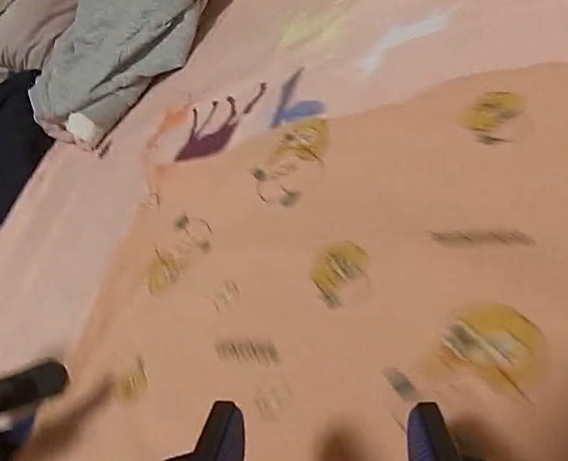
1. I want to know how far the spot at pixel (210, 115) is from the camera. (Unit: cm) Leave out the unit.
37.4
2. I want to know how far the spot at pixel (209, 43) is from the camera. (Unit: cm) Leave out the unit.
49.3
3. I want to know how far the spot at pixel (152, 224) is from the camera. (Unit: cm) Leave out the unit.
32.7
4. I want to know how far the spot at pixel (450, 335) is from the camera. (Unit: cm) Leave out the unit.
15.4
5. I want to know how far the spot at pixel (325, 246) is from the camera. (Unit: cm) Leave out the unit.
21.4
6. I want to know how far the spot at pixel (507, 436) is from the camera. (Unit: cm) Leave out the unit.
12.3
7. Can you tell how far the spot at pixel (293, 114) is from the camera (cm)? Leave out the unit.
29.6
